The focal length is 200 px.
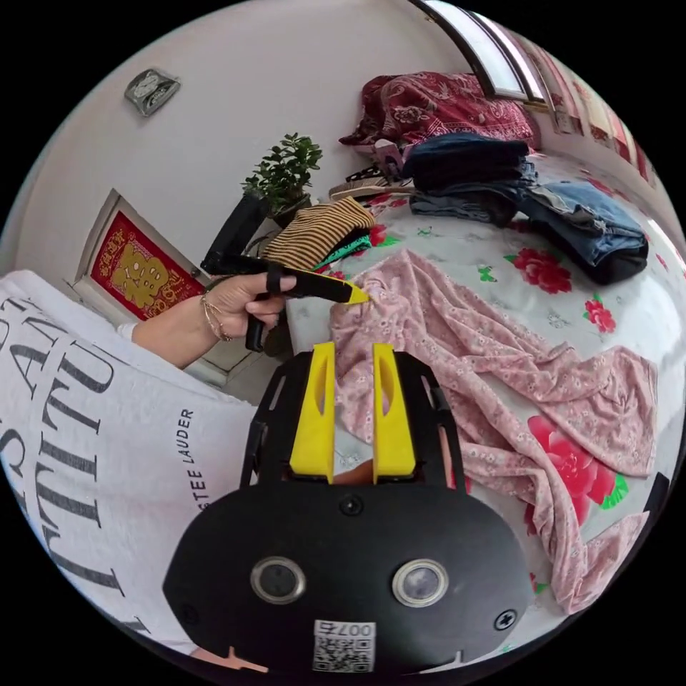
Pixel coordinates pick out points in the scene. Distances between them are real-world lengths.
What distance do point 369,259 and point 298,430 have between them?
591 mm

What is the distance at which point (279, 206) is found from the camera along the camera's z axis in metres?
0.767

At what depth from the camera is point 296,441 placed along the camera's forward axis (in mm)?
68

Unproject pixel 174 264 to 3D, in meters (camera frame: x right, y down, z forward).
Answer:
(-1.399, -0.715, 1.207)

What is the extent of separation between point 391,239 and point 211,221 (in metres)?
1.247

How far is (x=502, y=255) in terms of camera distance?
0.366 metres

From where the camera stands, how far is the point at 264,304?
0.230 meters

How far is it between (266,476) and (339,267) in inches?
25.25

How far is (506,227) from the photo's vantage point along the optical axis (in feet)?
1.293

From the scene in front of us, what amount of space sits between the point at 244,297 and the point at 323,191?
1262 mm

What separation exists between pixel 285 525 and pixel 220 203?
1.590 meters

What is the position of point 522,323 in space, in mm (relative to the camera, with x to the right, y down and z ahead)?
(328, -53, 283)

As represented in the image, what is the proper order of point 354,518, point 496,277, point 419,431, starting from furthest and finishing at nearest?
1. point 496,277
2. point 419,431
3. point 354,518

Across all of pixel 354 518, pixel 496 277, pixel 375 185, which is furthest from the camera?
pixel 375 185

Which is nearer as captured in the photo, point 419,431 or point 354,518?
point 354,518

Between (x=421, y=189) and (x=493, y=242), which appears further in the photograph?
(x=421, y=189)

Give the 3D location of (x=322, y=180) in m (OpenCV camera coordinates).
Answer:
(-0.144, -1.109, 1.020)

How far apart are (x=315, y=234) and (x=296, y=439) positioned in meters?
0.626

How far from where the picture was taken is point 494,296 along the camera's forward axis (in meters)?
0.334

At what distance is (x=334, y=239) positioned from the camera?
22.24 inches

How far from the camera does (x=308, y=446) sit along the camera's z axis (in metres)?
0.066

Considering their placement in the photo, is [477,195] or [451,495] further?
[477,195]

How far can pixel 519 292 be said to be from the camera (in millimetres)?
310
